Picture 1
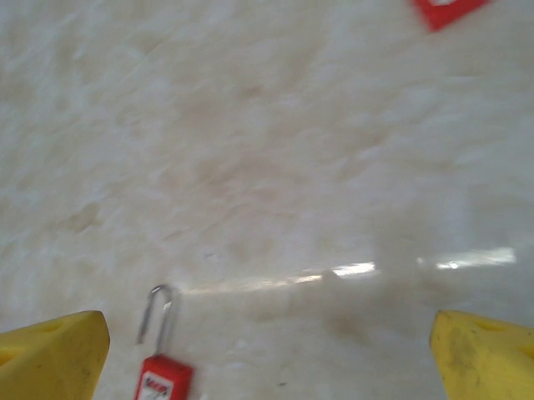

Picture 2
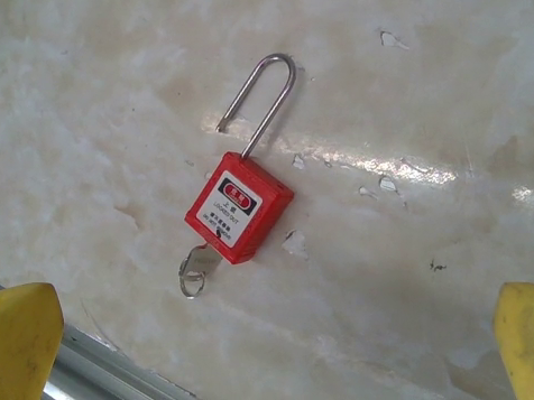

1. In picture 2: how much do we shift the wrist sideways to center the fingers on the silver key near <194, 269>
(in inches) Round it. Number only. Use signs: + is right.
-2
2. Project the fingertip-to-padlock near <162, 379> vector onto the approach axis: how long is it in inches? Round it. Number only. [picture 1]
4
